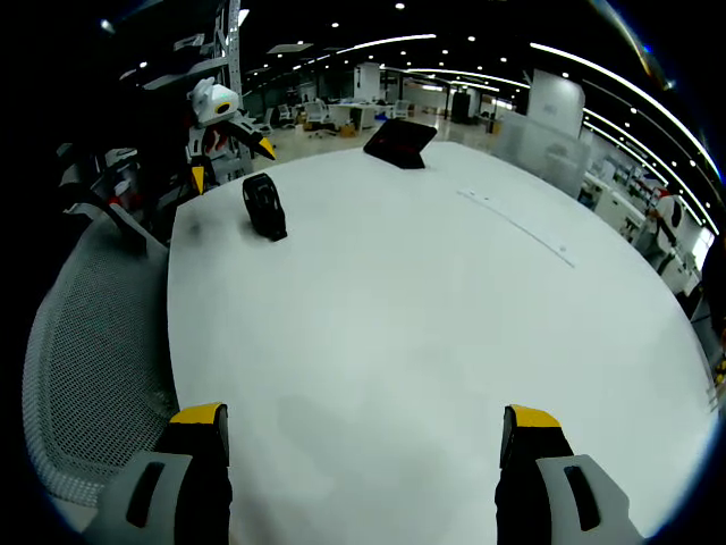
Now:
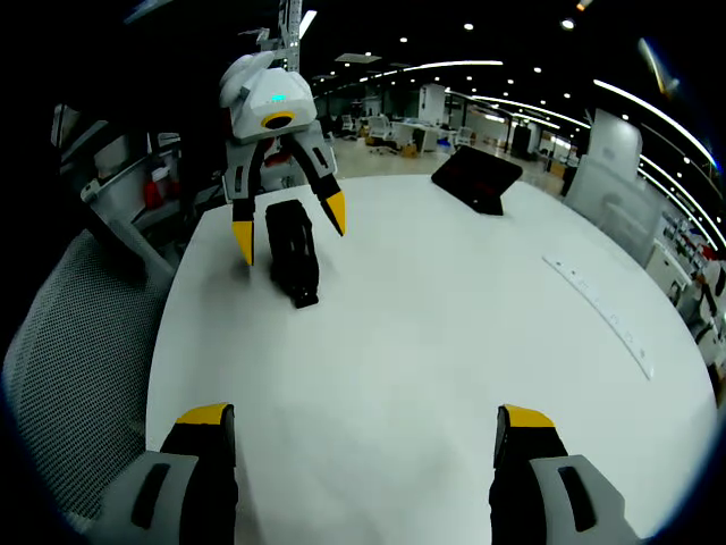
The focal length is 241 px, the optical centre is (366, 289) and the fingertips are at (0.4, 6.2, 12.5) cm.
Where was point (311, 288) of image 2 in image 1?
[281, 228]
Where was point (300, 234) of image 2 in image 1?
[270, 191]
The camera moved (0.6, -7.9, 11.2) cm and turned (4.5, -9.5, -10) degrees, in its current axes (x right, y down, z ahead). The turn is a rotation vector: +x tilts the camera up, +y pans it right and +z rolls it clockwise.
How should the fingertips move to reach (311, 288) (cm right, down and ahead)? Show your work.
In image 1: (281, 228)
Lens distortion: too large to triangulate
Depth ≈ 24.8 cm
Right of the camera = (x - centre x) * depth / focal length = (311 - 366) * 24.8 / 241 = -5.7 cm
Down from the camera = (y - centre y) * depth / focal length = (288 - 289) * 24.8 / 241 = -0.1 cm
From the fingertips = (right, down, depth) - fingertips = (-5.7, -0.1, 24.8) - (0.4, 6.2, 12.5) = (-6.1, -6.3, 12.3) cm
If I closed now, would that point be between the fingertips? no
